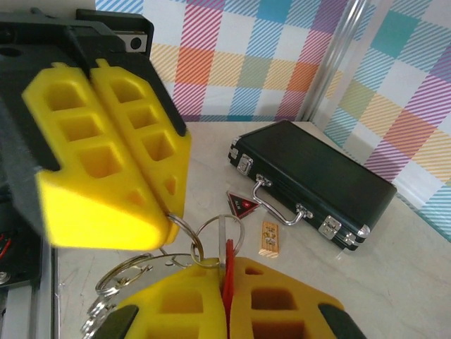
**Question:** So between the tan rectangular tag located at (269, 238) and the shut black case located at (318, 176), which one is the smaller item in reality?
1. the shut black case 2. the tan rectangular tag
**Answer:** 2.

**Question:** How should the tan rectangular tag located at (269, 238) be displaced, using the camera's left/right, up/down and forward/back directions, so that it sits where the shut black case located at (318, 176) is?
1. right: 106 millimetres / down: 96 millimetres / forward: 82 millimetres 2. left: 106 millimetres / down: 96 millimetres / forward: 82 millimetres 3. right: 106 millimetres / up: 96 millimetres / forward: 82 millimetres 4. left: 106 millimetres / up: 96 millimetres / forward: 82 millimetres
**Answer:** 3.

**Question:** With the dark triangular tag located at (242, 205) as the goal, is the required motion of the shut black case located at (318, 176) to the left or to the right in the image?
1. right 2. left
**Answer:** 2.

